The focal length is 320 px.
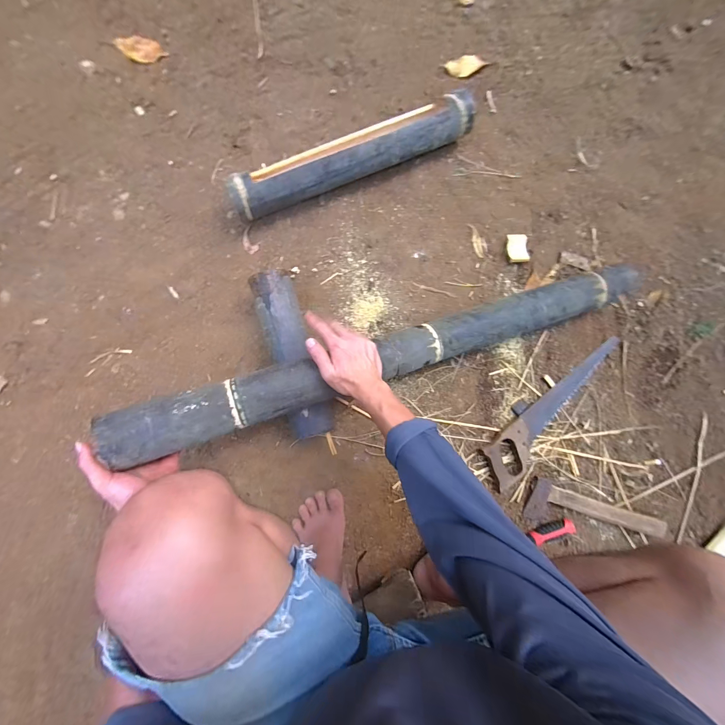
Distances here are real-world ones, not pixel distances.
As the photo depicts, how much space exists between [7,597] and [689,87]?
1.839 meters

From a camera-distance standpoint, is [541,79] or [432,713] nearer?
[432,713]

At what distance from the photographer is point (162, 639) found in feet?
0.749

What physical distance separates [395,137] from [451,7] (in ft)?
1.284

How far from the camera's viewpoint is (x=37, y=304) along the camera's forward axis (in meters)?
0.619

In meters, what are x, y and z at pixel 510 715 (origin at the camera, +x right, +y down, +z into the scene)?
(0.094, 0.224, 0.200)

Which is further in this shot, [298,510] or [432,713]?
[298,510]

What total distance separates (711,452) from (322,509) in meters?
0.850

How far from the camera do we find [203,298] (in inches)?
25.89

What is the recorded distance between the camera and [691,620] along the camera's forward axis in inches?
11.47

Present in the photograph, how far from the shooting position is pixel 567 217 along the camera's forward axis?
0.736 meters

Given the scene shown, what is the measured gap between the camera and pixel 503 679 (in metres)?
0.224

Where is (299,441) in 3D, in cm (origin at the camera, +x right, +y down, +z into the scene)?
(-13.1, 16.5, 65.7)

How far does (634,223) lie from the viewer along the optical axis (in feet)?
2.467

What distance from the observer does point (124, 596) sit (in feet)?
0.705

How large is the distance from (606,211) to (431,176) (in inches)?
16.12

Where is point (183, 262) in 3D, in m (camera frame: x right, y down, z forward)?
(-0.361, -0.201, 0.647)

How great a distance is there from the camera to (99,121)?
632 mm

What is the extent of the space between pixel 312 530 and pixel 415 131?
804mm

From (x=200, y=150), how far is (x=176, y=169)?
0.204 ft
